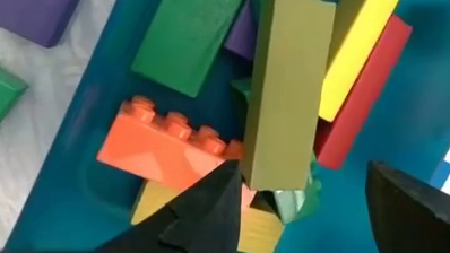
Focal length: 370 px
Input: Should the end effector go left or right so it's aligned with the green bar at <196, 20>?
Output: left
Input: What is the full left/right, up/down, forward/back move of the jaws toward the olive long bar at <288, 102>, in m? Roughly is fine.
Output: left by 0.00 m, then up by 0.01 m, then forward by 0.03 m
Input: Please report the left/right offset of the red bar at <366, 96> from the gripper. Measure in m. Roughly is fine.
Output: right by 0.04 m
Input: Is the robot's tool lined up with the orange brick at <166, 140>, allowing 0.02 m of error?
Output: nope
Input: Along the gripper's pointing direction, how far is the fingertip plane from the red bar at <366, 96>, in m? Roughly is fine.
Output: 0.07 m
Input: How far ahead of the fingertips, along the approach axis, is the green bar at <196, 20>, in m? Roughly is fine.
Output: 0.06 m
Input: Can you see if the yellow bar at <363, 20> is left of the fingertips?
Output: nope
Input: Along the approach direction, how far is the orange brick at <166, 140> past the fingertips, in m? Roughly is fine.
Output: 0.03 m
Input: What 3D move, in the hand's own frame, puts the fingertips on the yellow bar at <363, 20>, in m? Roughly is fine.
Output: right by 0.03 m, then up by 0.04 m, then forward by 0.07 m
